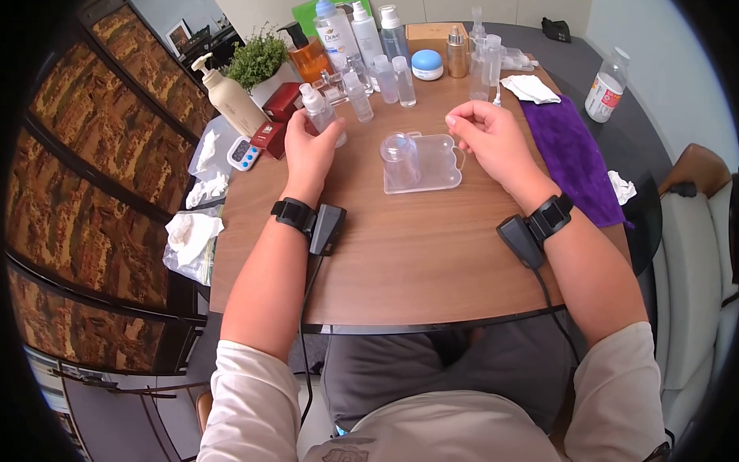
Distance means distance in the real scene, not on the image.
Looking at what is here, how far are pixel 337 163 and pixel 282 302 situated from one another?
245 mm

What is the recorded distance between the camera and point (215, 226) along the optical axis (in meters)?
0.427

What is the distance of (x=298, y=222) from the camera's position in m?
0.314

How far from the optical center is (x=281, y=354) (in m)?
0.282

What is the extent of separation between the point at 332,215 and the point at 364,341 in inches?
10.53

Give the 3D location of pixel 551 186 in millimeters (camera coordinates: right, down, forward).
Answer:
(208, -51, 219)

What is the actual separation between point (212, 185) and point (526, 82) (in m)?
0.730

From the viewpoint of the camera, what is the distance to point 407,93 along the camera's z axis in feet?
1.285

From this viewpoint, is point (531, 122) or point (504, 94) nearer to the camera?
point (531, 122)

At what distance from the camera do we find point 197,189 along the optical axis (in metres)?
0.511

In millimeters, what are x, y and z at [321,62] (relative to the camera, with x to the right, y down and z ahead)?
(-101, -341, 404)

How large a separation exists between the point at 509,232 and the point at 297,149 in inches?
11.78

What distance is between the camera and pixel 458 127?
265 mm

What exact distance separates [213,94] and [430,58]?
0.429 m

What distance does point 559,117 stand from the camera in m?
0.316

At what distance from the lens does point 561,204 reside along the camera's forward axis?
0.212 metres

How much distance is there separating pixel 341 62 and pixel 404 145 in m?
0.283

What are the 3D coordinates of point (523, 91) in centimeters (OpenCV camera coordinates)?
(28.6, -26.2, 33.3)

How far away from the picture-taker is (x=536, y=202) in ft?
0.757
